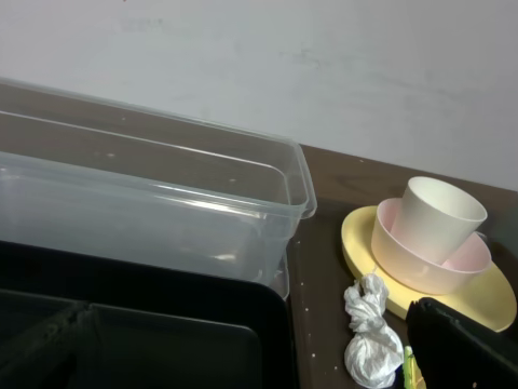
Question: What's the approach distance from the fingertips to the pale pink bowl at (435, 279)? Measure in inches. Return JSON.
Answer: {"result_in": 8}

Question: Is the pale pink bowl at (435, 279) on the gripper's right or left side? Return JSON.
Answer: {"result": "right"}

